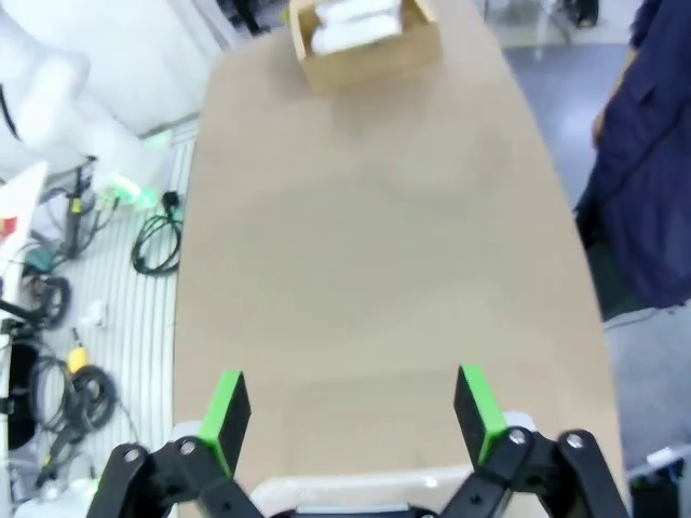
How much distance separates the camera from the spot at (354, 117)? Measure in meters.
0.624 m
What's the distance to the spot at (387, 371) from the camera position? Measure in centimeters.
46.8 cm
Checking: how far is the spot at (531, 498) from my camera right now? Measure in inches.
14.4 in
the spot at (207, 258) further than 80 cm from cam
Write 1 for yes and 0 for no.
0
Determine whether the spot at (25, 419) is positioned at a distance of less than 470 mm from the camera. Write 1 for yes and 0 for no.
0
